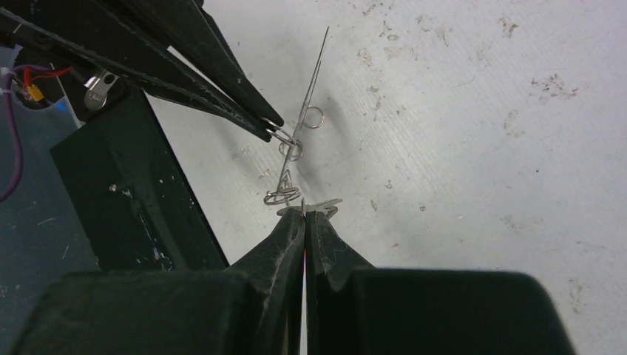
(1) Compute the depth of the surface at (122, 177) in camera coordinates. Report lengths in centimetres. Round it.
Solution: I'd say 36 centimetres.
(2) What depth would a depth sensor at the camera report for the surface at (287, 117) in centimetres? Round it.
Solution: Somewhere near 33 centimetres.
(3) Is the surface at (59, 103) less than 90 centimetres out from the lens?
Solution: Yes
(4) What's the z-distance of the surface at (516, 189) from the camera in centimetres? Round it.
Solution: About 28 centimetres.
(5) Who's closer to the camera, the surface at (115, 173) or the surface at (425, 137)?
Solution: Looks like the surface at (425, 137).
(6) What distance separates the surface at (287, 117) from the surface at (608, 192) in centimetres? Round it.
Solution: ~29 centimetres
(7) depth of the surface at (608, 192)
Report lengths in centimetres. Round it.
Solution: Its depth is about 27 centimetres.
